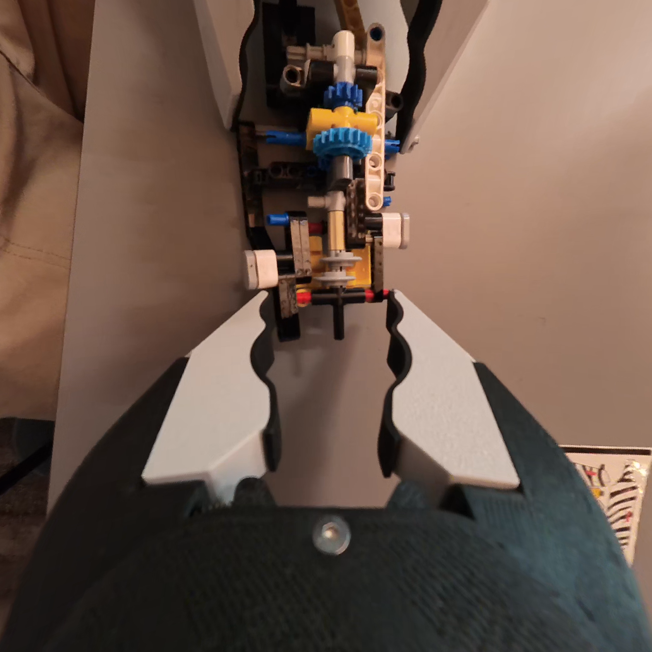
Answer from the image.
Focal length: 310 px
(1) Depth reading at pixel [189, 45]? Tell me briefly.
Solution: About 0.146 m.
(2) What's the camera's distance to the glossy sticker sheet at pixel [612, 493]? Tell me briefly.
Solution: Roughly 0.222 m.
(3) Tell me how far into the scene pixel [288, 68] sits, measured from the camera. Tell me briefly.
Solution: Somewhere near 0.120 m.
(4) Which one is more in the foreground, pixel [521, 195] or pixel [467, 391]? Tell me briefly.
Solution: The closer one is pixel [467, 391].
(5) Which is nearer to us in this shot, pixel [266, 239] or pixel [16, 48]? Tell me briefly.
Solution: Pixel [266, 239] is in front.
